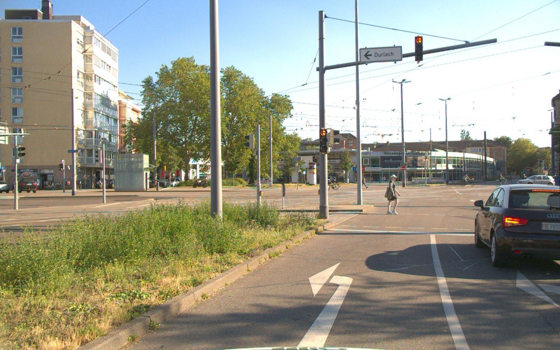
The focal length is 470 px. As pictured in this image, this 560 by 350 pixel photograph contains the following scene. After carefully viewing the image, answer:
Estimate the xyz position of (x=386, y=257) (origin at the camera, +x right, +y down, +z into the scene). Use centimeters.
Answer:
(196, 156, 907)

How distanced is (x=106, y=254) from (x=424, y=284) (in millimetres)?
5420

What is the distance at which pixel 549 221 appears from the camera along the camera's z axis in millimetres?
7746

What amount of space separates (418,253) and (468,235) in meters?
3.80

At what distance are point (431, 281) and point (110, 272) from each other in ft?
15.8

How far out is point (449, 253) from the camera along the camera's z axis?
31.4ft

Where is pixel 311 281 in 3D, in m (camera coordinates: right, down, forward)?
(0.39, 1.51, 6.83)

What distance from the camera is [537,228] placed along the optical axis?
25.4 feet

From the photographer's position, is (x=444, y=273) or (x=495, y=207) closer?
(x=444, y=273)

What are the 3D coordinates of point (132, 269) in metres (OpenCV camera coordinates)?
(-2.32, 1.42, 7.20)

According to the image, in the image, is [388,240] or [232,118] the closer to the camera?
[388,240]

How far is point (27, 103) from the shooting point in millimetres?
66297

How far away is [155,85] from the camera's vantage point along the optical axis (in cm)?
7680

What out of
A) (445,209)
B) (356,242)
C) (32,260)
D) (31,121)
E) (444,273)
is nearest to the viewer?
(32,260)

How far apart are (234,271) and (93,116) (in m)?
70.9

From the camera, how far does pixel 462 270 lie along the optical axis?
7.87 metres

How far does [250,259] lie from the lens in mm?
8107

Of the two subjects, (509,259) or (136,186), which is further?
(136,186)

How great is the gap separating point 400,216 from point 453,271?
35.9 feet

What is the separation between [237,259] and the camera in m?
7.93

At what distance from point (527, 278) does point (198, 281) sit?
16.5ft

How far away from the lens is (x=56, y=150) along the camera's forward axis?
66427mm

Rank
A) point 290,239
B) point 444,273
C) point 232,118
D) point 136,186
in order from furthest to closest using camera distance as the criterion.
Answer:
point 232,118 → point 136,186 → point 290,239 → point 444,273
